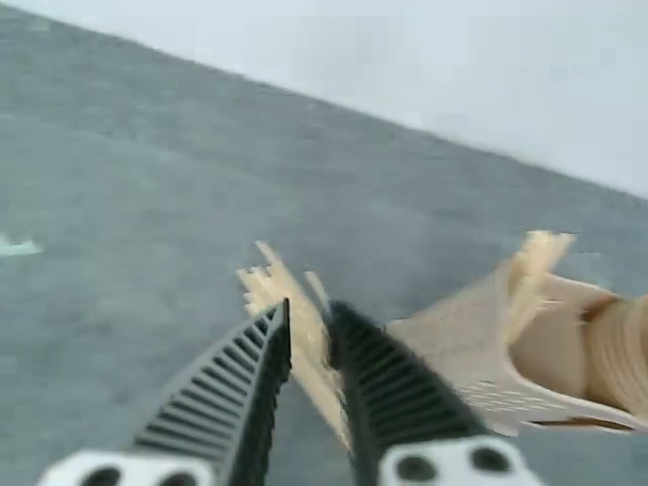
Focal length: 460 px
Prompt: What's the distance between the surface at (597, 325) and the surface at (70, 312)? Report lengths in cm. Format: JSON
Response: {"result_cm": 35.7}

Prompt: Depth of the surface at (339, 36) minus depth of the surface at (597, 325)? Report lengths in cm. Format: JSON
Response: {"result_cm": 14.4}

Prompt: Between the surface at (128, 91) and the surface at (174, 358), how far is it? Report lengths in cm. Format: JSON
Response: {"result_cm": 24.7}

